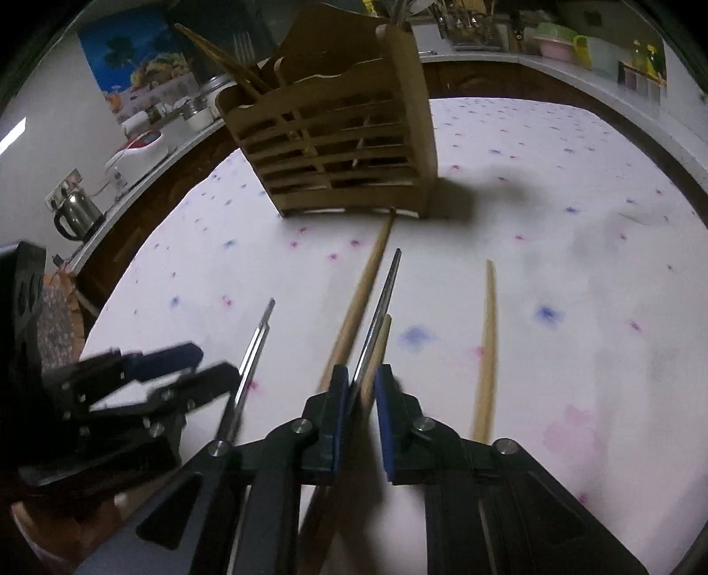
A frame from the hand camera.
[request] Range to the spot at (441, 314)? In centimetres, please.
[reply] approximately 13.8 cm
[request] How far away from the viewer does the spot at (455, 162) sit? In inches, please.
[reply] approximately 8.8 in
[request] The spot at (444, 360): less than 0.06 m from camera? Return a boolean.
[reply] false
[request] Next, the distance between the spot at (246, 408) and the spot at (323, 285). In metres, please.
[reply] approximately 0.089 m
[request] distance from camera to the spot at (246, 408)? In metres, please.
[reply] approximately 0.136 m
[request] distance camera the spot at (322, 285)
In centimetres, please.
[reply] approximately 17.4 cm
